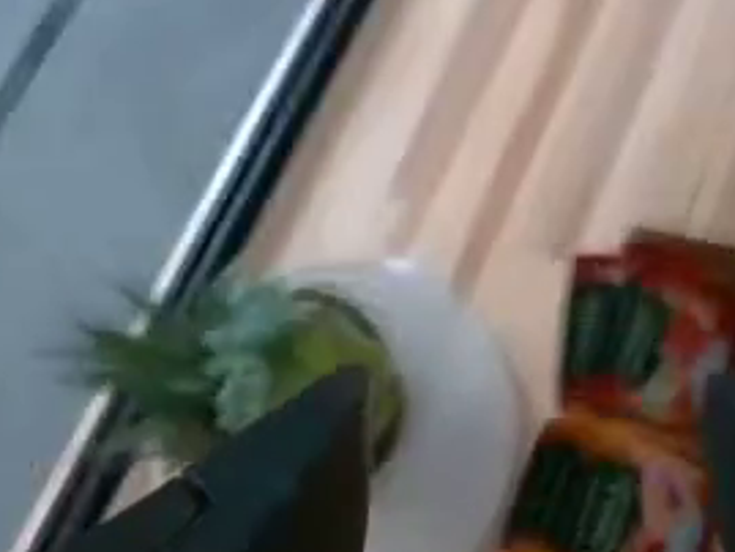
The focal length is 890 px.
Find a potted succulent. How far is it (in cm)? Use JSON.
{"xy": [228, 351], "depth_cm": 34.6}
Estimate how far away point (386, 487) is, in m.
0.42
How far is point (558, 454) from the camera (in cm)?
34.5
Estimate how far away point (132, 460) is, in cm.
47.1
